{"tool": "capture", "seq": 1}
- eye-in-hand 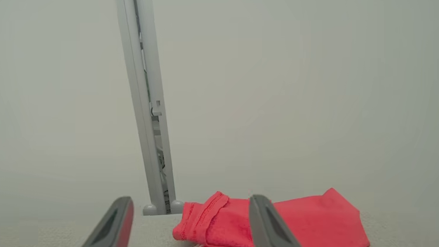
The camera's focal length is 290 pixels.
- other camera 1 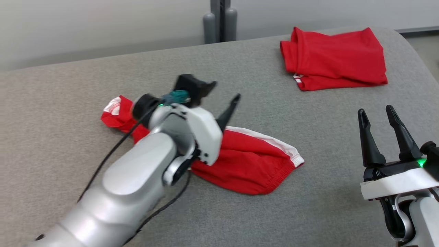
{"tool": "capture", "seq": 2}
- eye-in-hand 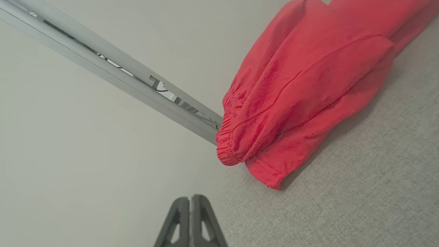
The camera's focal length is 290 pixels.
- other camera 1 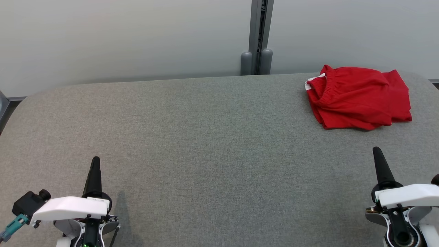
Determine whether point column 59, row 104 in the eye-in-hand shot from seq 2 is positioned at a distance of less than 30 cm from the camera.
No
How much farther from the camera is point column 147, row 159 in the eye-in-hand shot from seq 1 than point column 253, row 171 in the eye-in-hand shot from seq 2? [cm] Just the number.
41.5
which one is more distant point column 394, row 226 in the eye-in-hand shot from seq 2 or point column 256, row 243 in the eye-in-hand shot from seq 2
point column 256, row 243 in the eye-in-hand shot from seq 2
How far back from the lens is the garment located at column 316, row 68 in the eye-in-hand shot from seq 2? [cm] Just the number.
23.8
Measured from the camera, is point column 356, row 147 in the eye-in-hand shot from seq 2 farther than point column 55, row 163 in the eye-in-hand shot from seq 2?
No
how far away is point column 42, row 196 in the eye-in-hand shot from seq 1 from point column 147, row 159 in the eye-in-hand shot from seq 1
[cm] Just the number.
30.6
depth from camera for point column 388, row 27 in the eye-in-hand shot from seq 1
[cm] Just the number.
66.9
